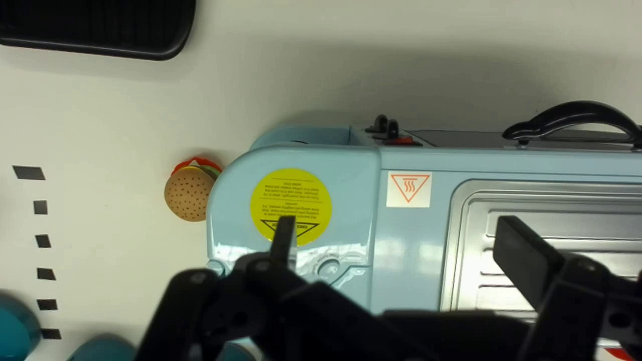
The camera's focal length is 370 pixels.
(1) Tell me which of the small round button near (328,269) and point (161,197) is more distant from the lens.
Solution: Point (161,197)
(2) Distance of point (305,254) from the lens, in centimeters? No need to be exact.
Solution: Roughly 30 cm
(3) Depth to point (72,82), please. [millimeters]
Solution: Roughly 462 mm
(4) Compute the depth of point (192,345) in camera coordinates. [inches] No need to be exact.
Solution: Roughly 3 in
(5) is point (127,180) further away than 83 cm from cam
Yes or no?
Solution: No
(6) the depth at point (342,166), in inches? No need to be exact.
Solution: Roughly 11 in
